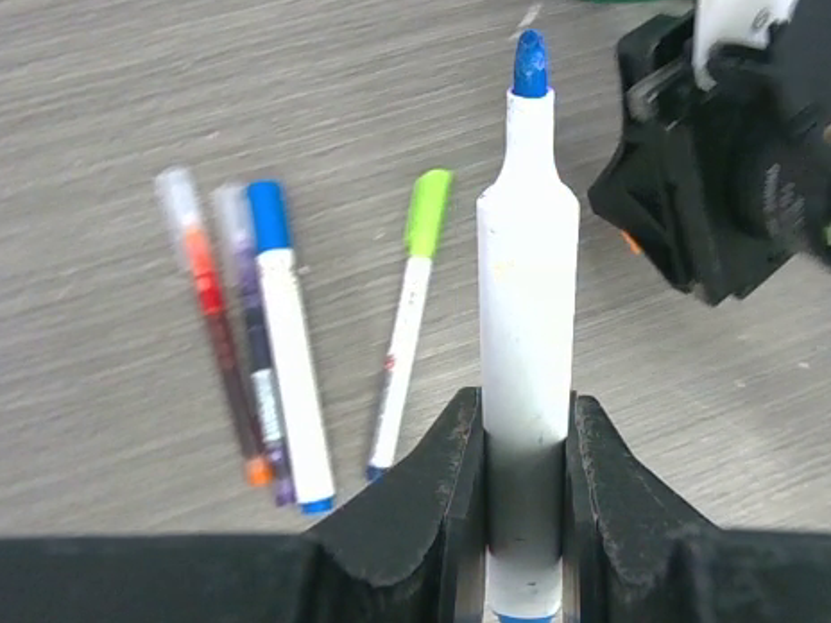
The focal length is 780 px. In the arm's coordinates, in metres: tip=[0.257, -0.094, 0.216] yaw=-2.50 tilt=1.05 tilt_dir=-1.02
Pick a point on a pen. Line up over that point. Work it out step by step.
Pen: pixel (174, 181)
Spot straight below the gripper: (517, 412)
Offset right in the picture ~ -0.123 m
Offset up in the picture ~ 0.107 m
Picture right, in the arm's axes = (cos(yaw), sin(yaw)) = (cos(-2.50), sin(-2.50)) = (-0.801, -0.598)
Picture up, in the arm's axes = (-sin(yaw), cos(yaw)) = (0.598, -0.801)
Move = offset right * picture right + offset up * picture up = -0.123 * (-0.801, -0.598) + 0.107 * (0.598, -0.801) = (0.163, -0.012) m
New position = tip + move = (0.257, -0.094) + (0.163, -0.012) = (0.420, -0.106) m
Length of the move = sqrt(0.163**2 + (-0.012)**2) = 0.163 m
Already lined up (within 0.02 m)? 0.163 >= 0.02, so no
